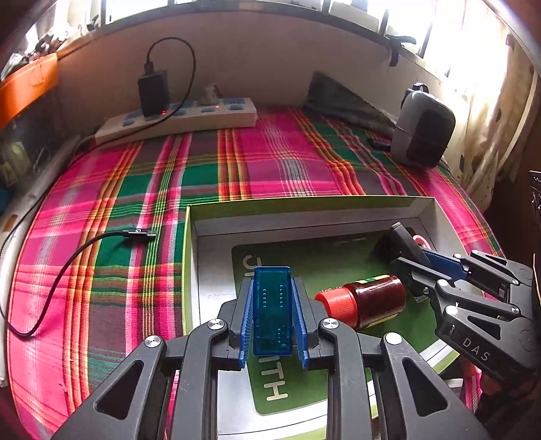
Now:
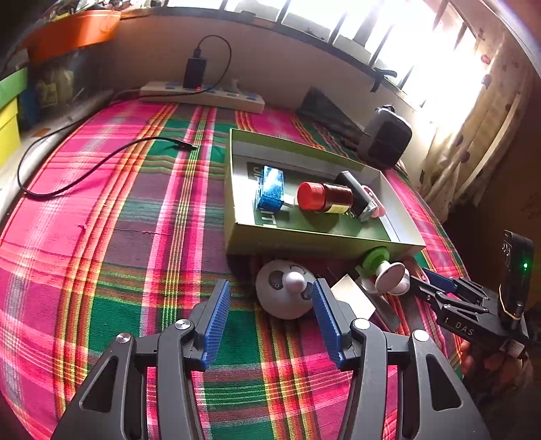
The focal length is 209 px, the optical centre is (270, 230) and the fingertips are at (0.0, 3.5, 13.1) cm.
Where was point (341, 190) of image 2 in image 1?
[384, 290]
